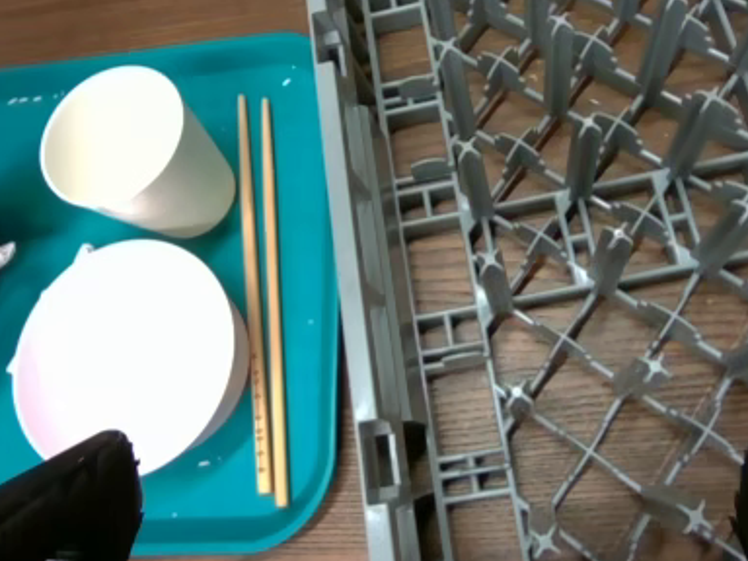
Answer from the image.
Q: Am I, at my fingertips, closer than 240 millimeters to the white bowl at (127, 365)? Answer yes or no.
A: No
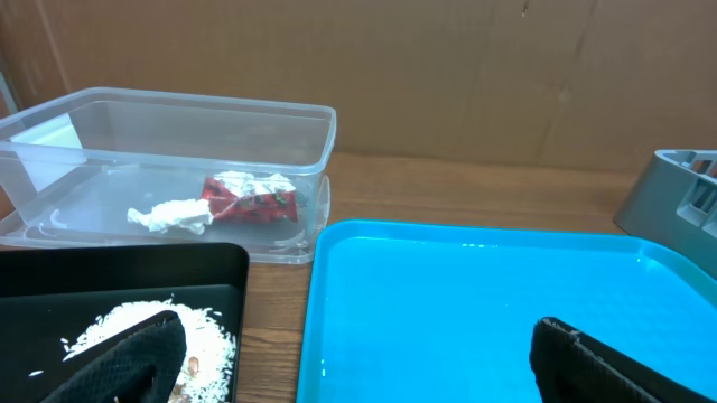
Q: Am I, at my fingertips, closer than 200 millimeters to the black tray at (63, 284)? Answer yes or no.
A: No
